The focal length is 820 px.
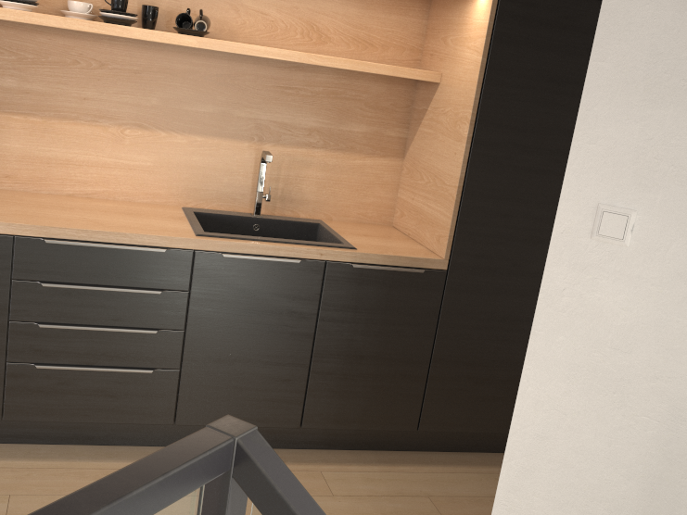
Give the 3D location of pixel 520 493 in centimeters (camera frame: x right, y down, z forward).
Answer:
(42, 56, 198)

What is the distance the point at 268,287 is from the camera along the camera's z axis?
10.0 feet

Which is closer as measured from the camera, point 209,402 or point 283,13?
point 209,402

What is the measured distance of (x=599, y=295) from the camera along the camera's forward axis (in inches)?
72.3

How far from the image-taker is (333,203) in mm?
3680

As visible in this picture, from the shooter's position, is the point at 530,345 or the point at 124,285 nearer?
the point at 530,345

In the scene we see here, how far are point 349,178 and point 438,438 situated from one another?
119cm

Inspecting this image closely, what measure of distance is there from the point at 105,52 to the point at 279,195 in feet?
3.09

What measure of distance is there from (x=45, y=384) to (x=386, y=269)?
1330mm

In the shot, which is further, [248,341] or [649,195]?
[248,341]

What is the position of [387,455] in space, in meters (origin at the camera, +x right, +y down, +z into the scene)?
(0.18, 0.82, 3.41)

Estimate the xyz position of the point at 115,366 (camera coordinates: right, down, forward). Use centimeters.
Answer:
(-84, 40, 297)

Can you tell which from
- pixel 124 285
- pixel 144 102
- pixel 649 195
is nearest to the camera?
pixel 649 195

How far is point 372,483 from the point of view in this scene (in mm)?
3159

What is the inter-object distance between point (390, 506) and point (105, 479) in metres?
2.20

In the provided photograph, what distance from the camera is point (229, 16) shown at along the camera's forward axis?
3343 millimetres

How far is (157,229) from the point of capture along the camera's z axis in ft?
9.79

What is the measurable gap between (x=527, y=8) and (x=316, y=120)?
3.24 feet

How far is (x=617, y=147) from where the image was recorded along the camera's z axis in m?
1.78

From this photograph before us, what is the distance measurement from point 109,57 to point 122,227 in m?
0.78

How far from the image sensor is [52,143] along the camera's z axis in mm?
3267

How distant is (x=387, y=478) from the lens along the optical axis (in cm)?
322

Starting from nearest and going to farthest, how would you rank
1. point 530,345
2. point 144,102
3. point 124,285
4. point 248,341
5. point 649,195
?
point 649,195, point 530,345, point 124,285, point 248,341, point 144,102
